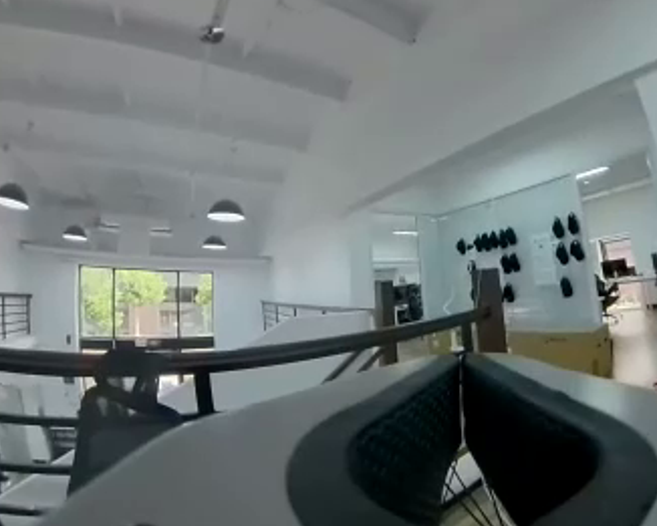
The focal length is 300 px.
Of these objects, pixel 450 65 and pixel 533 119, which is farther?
pixel 450 65

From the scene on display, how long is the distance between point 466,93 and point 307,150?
347.9 centimetres

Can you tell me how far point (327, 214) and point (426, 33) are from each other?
2539 mm

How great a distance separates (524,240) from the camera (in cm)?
330.6

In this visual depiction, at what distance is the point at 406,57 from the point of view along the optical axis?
2.520m

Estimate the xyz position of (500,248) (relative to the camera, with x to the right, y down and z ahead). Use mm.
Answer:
(2285, -135, 3669)

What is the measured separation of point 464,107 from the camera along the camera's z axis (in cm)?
184.0

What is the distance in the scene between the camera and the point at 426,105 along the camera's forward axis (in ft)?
7.340

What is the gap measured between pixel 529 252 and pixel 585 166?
1.327 meters

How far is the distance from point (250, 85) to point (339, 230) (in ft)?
7.368

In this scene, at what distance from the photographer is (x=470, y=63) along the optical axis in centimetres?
176.0

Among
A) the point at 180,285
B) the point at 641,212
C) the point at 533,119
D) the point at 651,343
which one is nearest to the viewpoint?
the point at 533,119

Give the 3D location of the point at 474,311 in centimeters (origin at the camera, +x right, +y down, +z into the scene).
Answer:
(88.7, 33.5, 177.7)

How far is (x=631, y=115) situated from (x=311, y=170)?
4.428 meters

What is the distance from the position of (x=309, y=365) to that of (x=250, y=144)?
12.494 feet

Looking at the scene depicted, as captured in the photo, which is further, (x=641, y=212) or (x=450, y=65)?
(x=641, y=212)

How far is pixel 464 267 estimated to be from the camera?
431.6 centimetres

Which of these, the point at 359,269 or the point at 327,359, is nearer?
the point at 327,359

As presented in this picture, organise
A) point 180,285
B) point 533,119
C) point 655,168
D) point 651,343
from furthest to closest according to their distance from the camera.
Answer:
1. point 180,285
2. point 651,343
3. point 655,168
4. point 533,119

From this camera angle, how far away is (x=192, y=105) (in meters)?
4.102

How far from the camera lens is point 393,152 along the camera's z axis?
2.676 meters

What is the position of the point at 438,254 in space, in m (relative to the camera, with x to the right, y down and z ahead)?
(1.761, -0.101, 4.799)

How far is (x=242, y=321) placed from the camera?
24.402 ft
